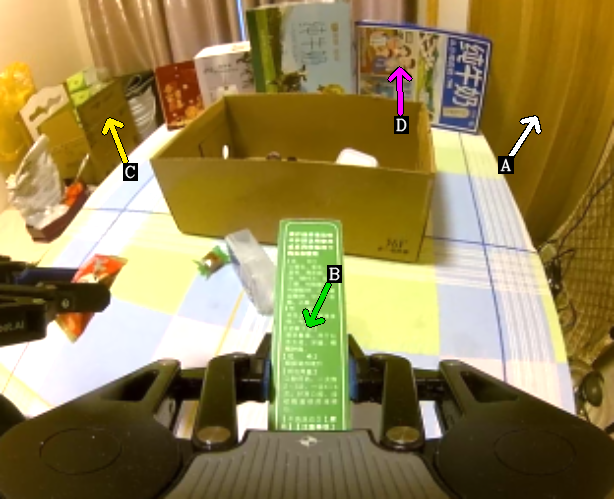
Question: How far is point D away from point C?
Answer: about 1240 mm

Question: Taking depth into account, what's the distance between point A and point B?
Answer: about 878 mm

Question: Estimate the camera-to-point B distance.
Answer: about 117 mm

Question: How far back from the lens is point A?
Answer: about 640 mm

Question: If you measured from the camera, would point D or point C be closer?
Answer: point D

